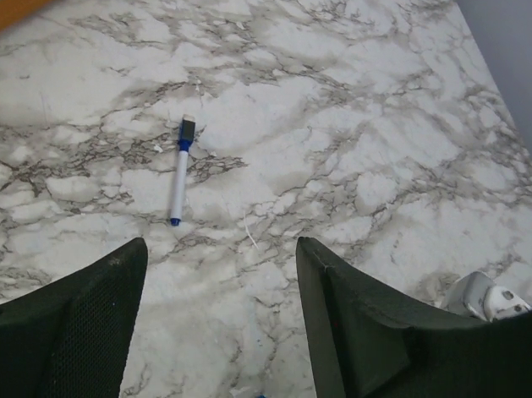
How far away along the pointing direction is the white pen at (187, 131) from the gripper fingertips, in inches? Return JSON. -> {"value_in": 7.5}
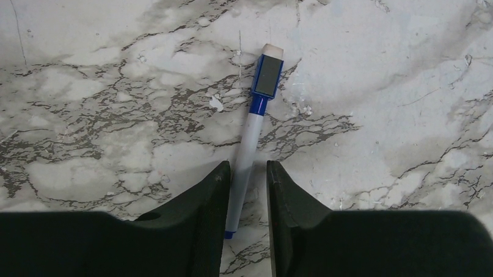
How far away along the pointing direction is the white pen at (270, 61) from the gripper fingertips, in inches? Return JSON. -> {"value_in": 1.6}
